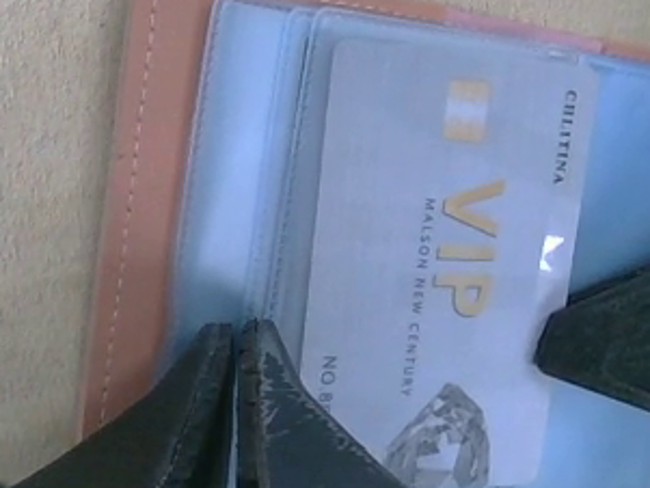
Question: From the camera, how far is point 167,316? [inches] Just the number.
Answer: 5.7

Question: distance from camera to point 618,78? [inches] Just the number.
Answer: 6.9

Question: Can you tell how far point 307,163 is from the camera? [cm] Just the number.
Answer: 14.8

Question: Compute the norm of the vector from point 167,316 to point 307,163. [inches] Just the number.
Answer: 1.4

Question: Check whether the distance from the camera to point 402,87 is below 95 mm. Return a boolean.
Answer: False

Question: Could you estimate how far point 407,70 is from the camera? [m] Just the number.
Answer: 0.150

